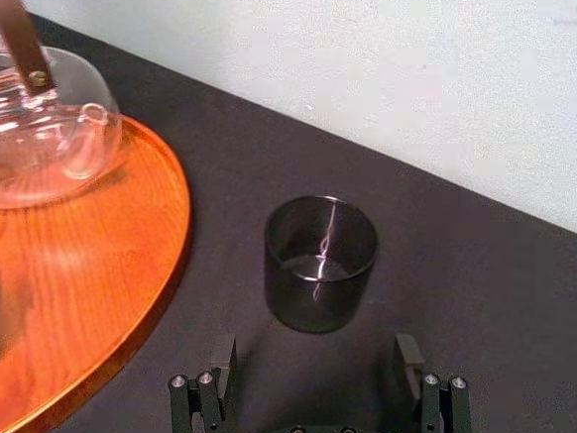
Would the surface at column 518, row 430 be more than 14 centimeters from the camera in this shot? yes
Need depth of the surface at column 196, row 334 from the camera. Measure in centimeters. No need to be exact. Roughly 24 centimeters from the viewpoint.
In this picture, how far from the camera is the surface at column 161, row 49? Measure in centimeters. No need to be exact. Roughly 48 centimeters.
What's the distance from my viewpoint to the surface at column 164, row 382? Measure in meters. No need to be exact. Around 0.21 meters.
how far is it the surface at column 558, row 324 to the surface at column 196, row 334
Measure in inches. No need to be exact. 9 inches or so.
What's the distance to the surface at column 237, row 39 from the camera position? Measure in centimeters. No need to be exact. Looks like 41 centimeters.
